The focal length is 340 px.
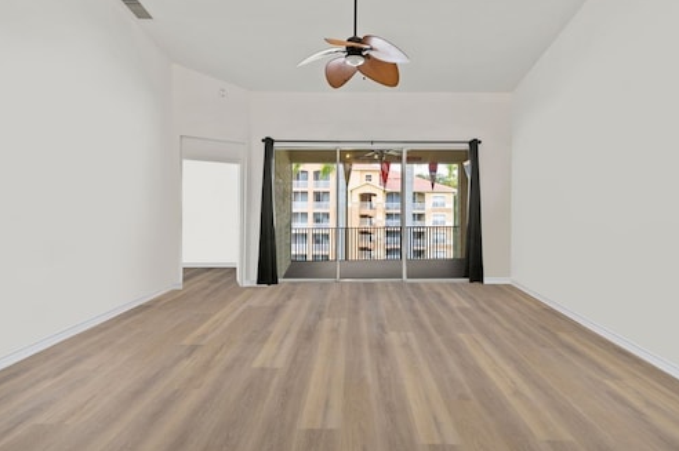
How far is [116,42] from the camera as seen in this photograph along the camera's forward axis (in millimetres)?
3432

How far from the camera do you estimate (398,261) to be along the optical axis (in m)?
6.84

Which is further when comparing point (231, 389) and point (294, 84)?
point (294, 84)

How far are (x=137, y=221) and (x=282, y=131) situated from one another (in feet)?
7.60

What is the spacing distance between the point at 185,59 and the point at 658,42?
15.6ft

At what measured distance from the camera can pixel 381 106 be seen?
202 inches

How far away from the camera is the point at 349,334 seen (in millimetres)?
3048

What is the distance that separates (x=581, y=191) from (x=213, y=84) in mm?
4696

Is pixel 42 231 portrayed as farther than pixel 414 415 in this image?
Yes

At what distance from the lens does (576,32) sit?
123 inches

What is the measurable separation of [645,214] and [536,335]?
50.3 inches

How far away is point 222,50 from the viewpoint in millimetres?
4032

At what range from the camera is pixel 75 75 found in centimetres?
294

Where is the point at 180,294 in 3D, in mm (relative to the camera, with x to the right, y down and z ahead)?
(-1978, 850, 4542)

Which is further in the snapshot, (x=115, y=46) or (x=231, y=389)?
(x=115, y=46)

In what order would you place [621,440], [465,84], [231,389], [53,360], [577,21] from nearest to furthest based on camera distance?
[621,440] < [231,389] < [53,360] < [577,21] < [465,84]

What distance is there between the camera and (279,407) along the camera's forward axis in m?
1.94

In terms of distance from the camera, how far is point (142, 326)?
332cm

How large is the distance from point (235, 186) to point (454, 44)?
461 cm

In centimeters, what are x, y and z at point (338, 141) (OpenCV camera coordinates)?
(1, -130, 521)

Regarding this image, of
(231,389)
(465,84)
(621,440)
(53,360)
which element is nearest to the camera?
(621,440)

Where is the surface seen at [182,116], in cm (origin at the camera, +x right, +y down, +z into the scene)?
(-207, -147, 469)

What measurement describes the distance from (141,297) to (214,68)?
2.93 meters
